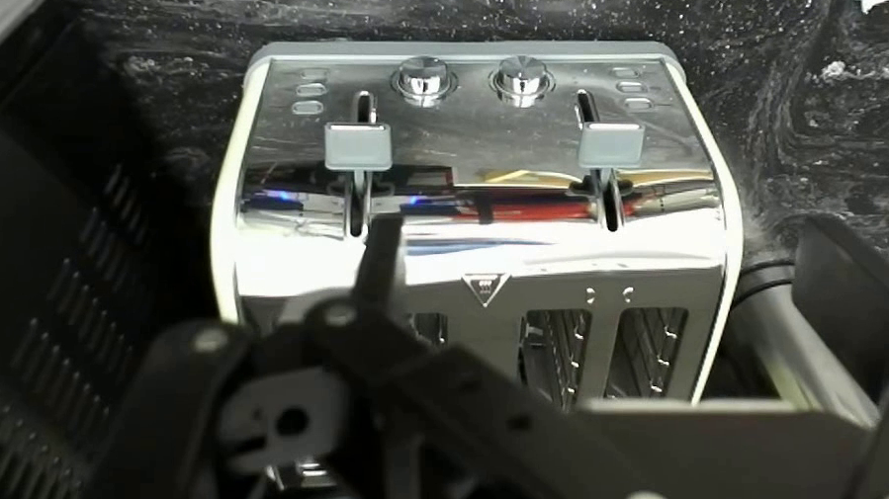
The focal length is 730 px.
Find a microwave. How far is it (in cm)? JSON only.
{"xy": [12, 217], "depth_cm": 34.6}
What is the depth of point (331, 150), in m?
0.337
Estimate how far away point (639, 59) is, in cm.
44.2
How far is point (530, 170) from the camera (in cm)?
35.8
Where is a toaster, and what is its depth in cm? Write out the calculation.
Position in the image: (482, 252)
Edges: (212, 224), (742, 224)
Apparent size = 742 - 212 = 530 px
Real size ~ 25.0 cm
Depth = focal length * real size / apparent size = 730 * 25.0 / 530 = 34.4 cm
